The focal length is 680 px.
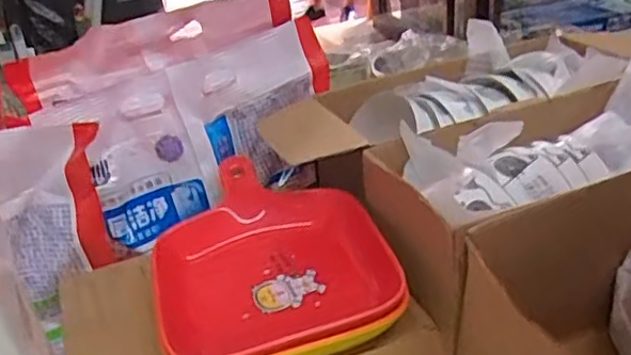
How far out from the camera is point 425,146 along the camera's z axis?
0.494m

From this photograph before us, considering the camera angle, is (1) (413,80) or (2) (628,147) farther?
(1) (413,80)

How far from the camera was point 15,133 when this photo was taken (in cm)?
45.6

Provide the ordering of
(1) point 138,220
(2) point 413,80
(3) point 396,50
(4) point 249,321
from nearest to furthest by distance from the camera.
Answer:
(4) point 249,321
(1) point 138,220
(2) point 413,80
(3) point 396,50

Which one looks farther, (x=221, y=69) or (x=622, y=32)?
(x=622, y=32)

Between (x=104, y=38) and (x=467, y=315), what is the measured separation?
44.4cm

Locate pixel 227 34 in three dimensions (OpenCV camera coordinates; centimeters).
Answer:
(-9.0, -14.6, 68.6)

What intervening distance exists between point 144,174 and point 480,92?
288mm

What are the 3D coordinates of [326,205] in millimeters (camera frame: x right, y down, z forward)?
(8, 21, 503)

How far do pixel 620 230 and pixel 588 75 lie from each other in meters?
0.166

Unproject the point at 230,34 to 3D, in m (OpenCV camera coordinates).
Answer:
(-0.087, -0.146, 0.684)

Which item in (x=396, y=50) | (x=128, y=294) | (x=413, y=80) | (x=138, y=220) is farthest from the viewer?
(x=396, y=50)

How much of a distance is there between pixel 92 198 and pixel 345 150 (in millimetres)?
190

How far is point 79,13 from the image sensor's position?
1728 mm

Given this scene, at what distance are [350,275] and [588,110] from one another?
0.812 ft

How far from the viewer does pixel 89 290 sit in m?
0.498

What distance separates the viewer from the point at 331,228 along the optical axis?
49.0 centimetres

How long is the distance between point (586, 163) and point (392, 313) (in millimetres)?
175

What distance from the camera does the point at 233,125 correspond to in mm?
575

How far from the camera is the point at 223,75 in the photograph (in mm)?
560

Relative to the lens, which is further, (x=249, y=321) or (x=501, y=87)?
(x=501, y=87)

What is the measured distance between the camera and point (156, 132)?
1.782 feet

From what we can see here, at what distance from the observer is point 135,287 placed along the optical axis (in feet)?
1.634
